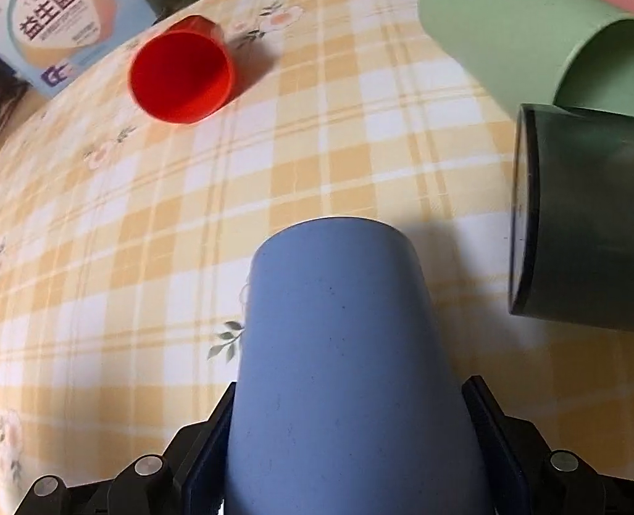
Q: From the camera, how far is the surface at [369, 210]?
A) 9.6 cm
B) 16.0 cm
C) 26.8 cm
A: B
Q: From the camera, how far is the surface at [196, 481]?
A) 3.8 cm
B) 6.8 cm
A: B
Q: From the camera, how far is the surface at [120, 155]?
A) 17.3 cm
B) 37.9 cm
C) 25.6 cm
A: C
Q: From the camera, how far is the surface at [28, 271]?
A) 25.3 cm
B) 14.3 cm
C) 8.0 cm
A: A
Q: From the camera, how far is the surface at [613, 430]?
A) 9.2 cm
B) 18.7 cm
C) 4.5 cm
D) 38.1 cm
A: A
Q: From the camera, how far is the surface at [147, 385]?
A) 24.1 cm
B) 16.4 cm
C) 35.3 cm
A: B
